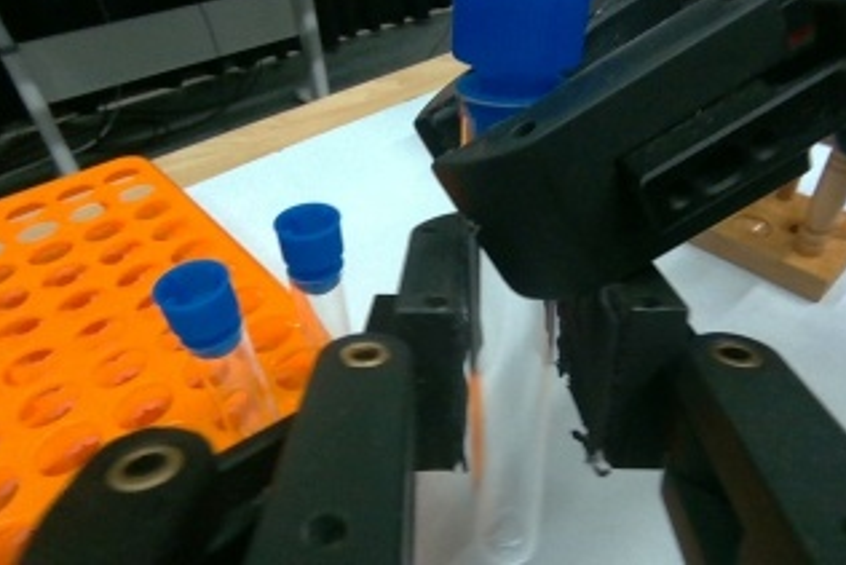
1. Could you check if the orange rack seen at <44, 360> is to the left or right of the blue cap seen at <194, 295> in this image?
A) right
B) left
B
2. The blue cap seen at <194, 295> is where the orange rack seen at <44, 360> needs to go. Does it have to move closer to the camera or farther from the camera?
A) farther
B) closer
B
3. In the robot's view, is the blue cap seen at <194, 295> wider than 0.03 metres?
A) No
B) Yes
A
